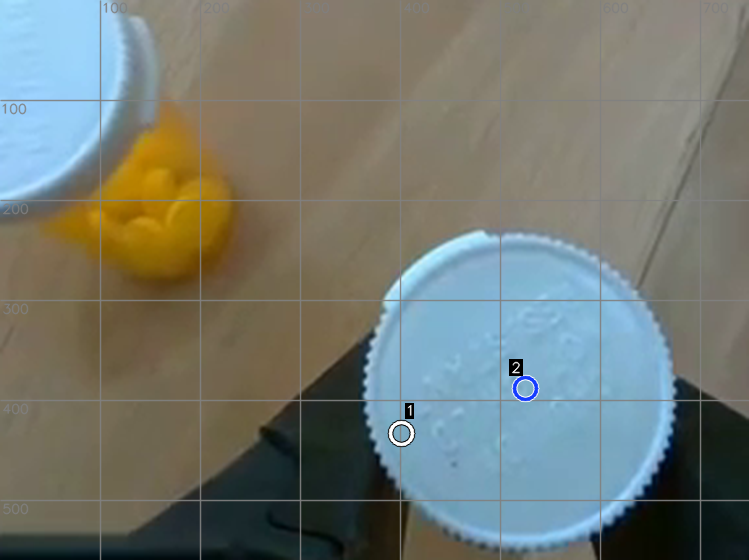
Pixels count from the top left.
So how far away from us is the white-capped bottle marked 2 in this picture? roughly 2.8 inches
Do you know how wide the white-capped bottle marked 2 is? roughly 1.0 inches
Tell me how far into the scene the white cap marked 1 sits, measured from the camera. roughly 2.8 inches
